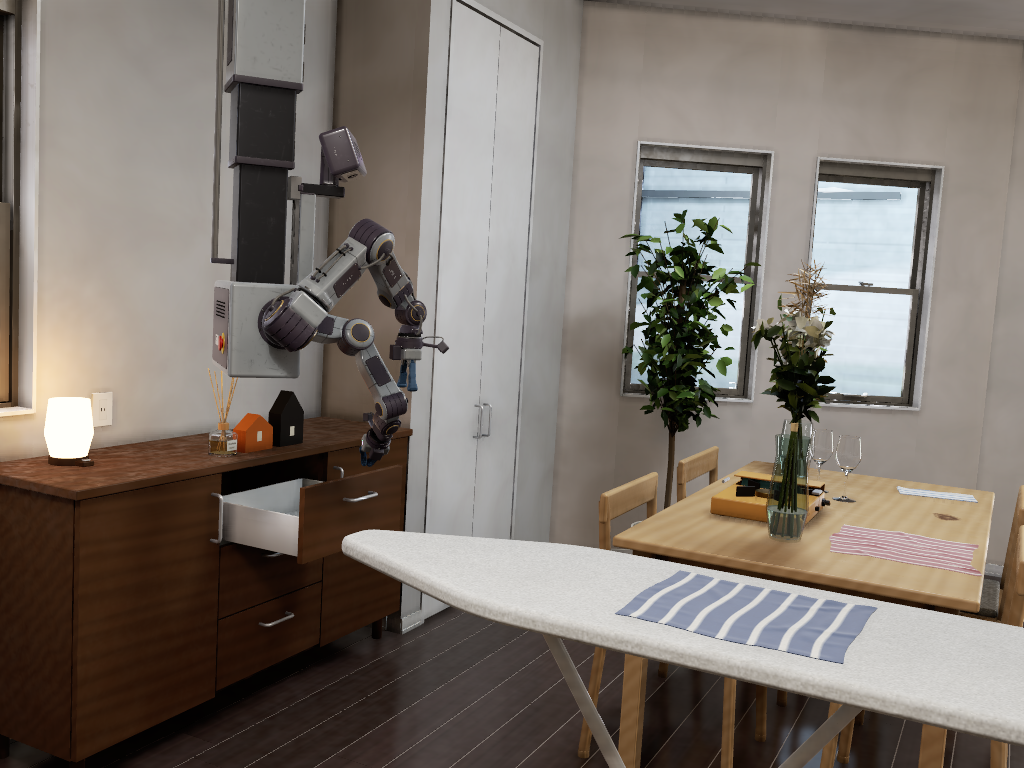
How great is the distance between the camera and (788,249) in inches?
188.21

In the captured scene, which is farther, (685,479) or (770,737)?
(685,479)

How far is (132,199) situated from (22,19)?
0.546 meters

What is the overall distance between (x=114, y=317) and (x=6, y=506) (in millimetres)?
665

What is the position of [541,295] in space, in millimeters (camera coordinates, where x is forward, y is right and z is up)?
(4472, 134, 403)

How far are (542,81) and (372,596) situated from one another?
230.6 cm

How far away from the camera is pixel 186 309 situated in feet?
10.232

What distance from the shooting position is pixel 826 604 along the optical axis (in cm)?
143.3

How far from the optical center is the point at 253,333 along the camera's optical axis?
2150 mm

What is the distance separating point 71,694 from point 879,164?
416.4 centimetres

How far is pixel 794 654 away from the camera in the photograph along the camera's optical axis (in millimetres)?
1225

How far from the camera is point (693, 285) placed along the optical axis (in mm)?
4106

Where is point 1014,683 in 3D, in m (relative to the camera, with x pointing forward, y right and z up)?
(1.172, 0.600, -0.358)

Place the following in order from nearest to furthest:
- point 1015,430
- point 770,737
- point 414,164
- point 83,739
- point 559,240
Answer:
point 83,739 → point 770,737 → point 414,164 → point 559,240 → point 1015,430

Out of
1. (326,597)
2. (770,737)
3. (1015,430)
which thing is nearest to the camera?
(770,737)

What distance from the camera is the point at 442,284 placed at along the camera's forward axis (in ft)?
12.123

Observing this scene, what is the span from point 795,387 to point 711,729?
118.5 cm

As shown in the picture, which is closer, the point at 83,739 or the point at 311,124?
the point at 83,739

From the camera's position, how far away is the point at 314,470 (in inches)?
124.55

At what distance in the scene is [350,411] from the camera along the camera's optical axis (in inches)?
146.25

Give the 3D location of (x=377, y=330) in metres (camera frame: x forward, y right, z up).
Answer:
(3.636, -0.498, 0.198)

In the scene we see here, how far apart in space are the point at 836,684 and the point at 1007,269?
172.07 inches

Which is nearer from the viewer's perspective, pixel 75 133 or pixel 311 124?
pixel 75 133
